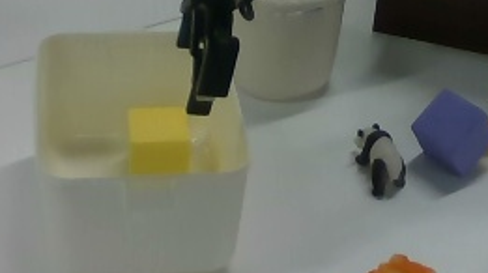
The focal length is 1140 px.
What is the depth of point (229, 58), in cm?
95.8
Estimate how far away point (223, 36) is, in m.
0.957
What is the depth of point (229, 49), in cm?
95.2
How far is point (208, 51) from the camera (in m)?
0.949
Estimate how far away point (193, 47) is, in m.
0.987
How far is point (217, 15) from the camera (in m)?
0.965
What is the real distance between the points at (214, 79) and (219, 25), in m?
0.050
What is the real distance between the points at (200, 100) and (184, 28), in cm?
10.0
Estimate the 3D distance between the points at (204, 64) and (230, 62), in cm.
2.2
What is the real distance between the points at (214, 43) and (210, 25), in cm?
2.6
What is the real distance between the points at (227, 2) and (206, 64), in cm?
5.5
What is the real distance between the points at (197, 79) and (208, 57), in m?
0.043
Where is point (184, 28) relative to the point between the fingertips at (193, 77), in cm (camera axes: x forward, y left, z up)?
1.5, 1.0, 4.6
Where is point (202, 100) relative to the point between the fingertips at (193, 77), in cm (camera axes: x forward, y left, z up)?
-5.6, -1.3, -2.0
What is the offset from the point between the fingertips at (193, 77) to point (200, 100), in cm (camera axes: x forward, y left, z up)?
-5.7, -1.2, -2.0
